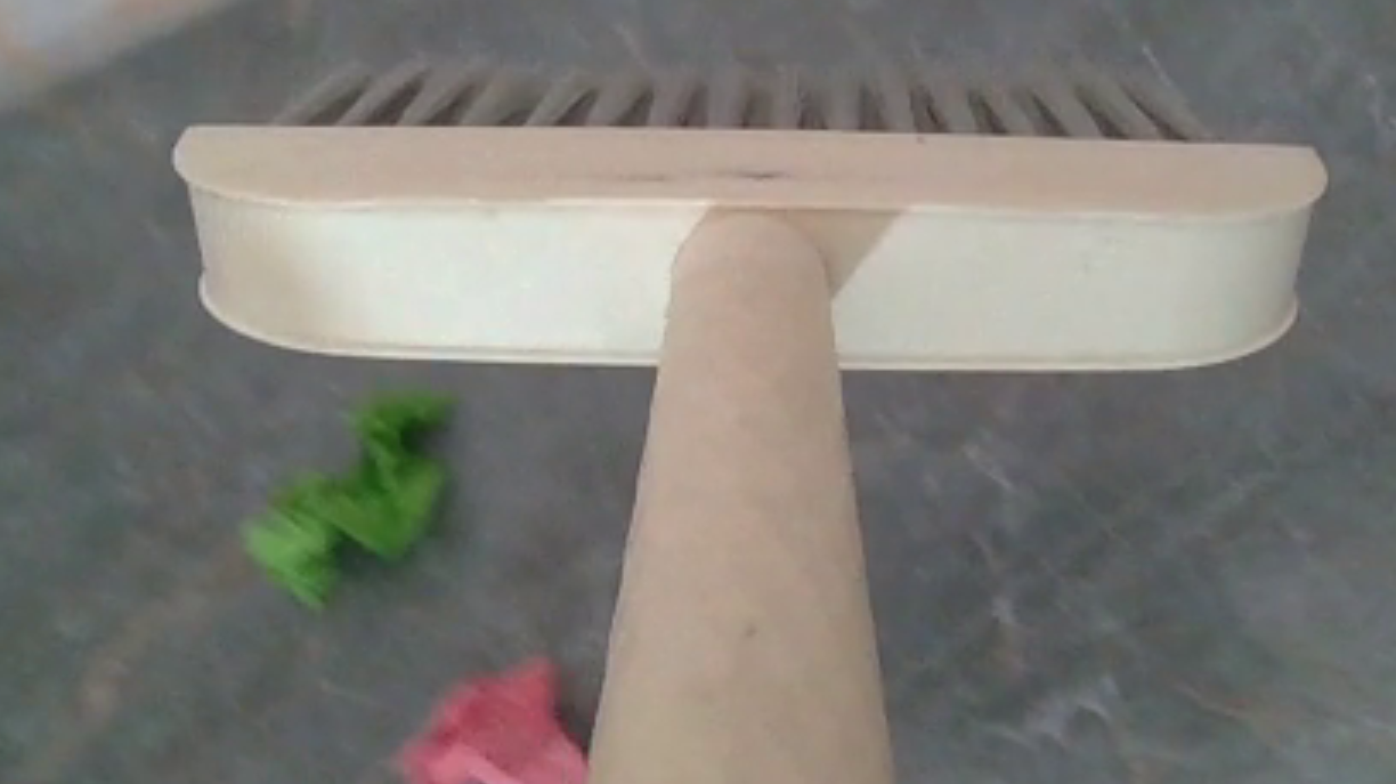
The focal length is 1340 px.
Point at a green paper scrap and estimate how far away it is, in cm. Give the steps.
Position in the image: (371, 508)
Edges: (284, 584), (451, 412)
Size in pixels = sqrt((451 - 284)^2 + (584 - 412)^2) = 240 px
Real size ≈ 7.3 cm
Distance = focal length * real size / size in pixels = 1340 * 7.3 / 240 = 40.8 cm
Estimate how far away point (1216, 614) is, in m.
0.330
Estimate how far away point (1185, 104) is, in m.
0.385
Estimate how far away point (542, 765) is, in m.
0.366
